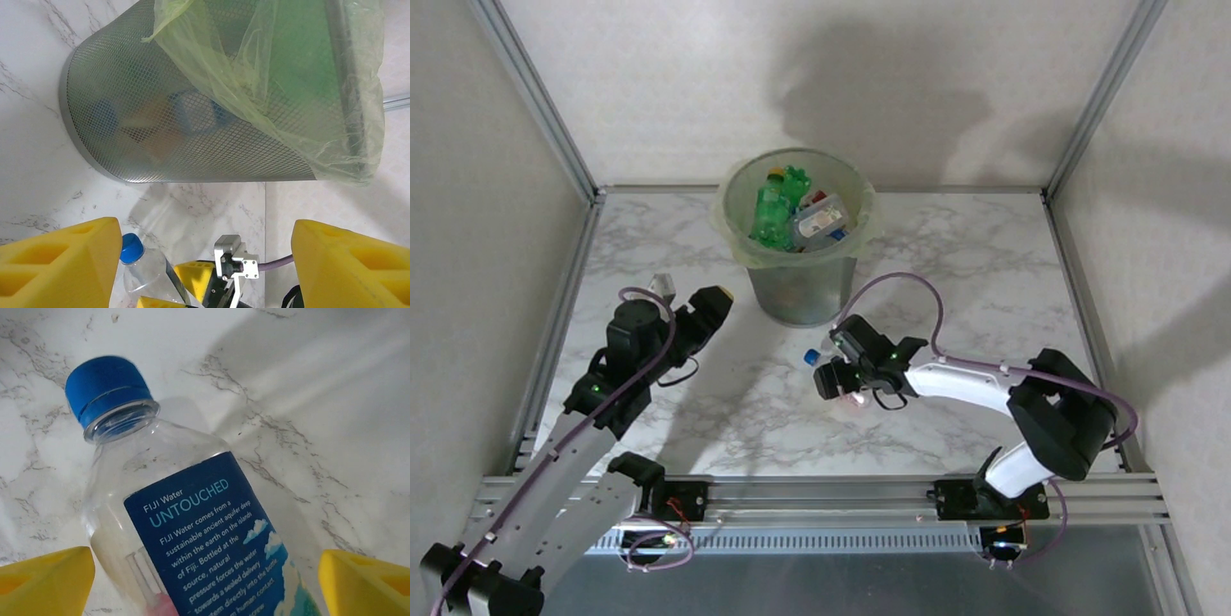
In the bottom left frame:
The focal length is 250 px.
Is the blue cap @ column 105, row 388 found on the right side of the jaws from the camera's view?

Nope.

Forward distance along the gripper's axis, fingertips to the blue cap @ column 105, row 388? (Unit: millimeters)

Around 21 millimeters forward.

